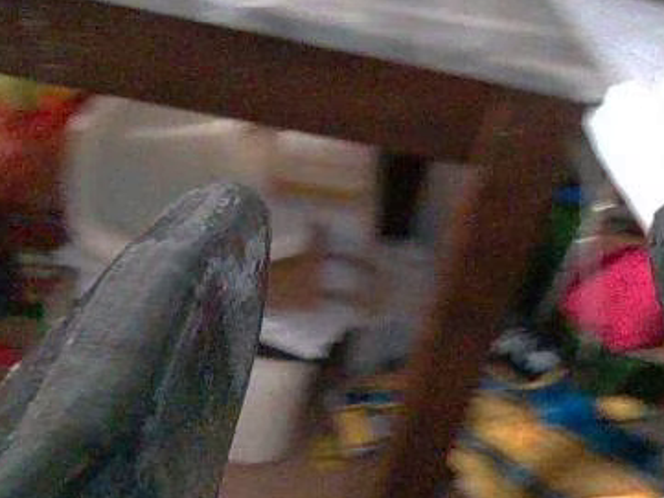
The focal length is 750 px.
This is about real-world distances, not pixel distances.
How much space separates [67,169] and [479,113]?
0.700 metres

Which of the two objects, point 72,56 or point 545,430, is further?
point 545,430

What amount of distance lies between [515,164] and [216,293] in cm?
44.7

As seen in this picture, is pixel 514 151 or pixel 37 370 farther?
pixel 514 151

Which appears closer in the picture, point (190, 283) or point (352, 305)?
point (190, 283)

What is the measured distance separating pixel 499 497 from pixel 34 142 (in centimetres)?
76.2

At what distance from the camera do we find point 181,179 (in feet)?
3.362

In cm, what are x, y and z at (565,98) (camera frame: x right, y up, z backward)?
(14.9, 9.7, -45.8)

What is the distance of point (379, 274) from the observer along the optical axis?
3.242 feet

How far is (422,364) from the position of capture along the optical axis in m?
0.617

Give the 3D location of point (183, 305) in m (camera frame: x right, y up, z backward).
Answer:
(-0.014, -0.005, -0.072)

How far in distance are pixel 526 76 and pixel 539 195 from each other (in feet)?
0.314

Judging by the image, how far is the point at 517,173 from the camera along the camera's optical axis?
1.654 ft

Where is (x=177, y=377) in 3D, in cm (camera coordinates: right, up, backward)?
(-1.4, -1.1, -6.9)

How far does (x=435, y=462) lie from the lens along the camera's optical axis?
70.7 cm

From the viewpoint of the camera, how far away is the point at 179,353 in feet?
0.228

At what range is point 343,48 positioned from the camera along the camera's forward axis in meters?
0.448

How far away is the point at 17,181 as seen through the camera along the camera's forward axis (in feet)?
3.470

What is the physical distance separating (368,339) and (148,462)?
3.113ft

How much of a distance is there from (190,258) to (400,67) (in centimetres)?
41.1

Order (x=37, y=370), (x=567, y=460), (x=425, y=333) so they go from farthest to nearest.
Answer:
(x=567, y=460)
(x=425, y=333)
(x=37, y=370)

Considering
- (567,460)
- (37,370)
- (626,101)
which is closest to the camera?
(37,370)

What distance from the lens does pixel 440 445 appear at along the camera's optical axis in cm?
68.8
